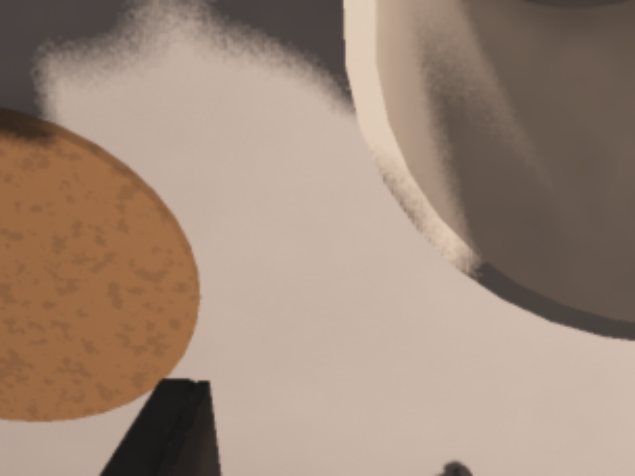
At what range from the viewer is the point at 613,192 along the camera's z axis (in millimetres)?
133

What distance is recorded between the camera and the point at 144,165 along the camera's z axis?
0.740ft

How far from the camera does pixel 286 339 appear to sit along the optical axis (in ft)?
0.840

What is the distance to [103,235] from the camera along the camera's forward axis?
234 mm

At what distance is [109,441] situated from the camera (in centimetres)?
28.5

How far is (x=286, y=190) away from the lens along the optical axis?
0.227 metres

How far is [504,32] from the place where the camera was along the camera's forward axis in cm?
17.1

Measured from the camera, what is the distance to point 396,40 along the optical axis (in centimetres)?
11.7
